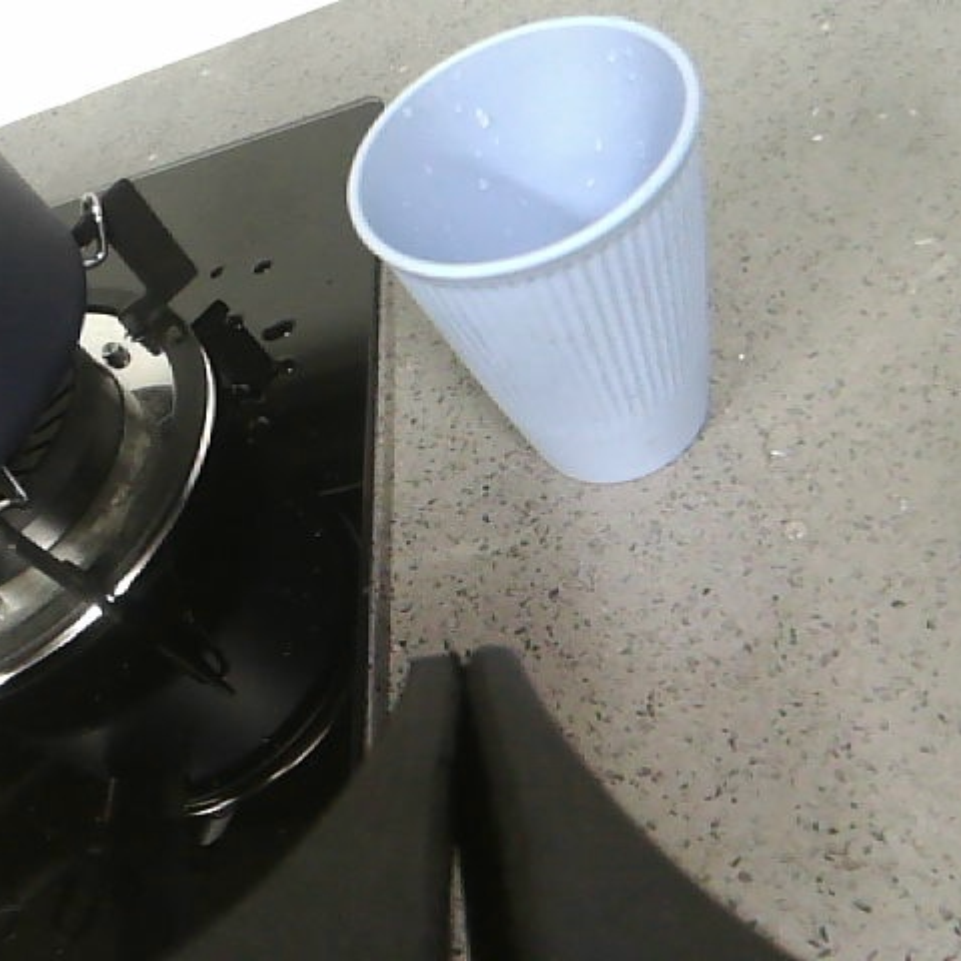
What is the remaining forward travel for the fingers to reach the cup at pixel (527,185)? Around 186 millimetres
need to line up on the cup at pixel (527,185), how much each way 17 millimetres to the right, 46 millimetres up
